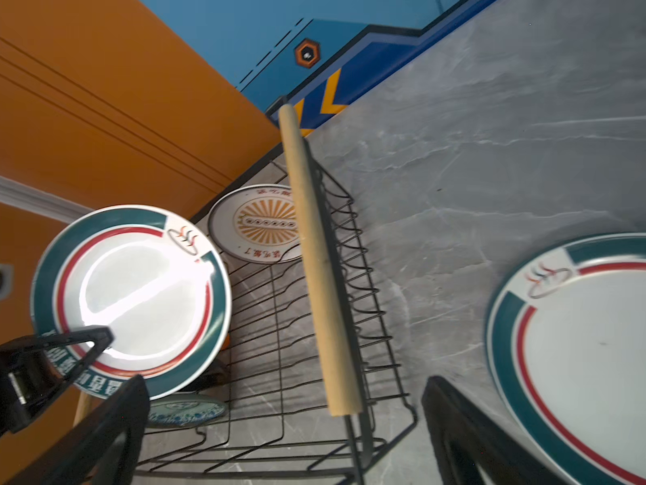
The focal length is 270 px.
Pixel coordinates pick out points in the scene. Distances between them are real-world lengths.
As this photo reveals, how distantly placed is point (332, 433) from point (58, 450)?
354 mm

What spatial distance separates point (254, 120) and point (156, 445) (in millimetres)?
676

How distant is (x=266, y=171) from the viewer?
0.608 meters

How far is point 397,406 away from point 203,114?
0.558 metres

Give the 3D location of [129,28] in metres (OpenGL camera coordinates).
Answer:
(-0.296, 0.306, -0.373)

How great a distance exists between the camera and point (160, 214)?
242 mm

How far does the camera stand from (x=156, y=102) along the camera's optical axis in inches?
18.86

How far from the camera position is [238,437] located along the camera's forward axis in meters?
0.433

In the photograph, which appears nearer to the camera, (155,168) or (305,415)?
(305,415)

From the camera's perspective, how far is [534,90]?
1.116ft

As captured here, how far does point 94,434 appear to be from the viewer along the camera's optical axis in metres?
0.062

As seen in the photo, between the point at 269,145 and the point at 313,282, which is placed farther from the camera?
the point at 269,145

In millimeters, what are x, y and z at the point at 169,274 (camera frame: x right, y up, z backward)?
(-156, -30, -259)

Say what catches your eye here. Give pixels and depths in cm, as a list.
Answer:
- sunburst plate [263, 222]: 40.2 cm
- matching teal-rimmed plate [590, 357]: 25.7 cm

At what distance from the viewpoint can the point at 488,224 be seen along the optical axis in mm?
326

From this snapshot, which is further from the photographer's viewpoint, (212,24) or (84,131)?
(84,131)

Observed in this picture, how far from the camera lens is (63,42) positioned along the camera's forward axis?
1.217 ft

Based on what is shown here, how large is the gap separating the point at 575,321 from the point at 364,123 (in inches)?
14.33
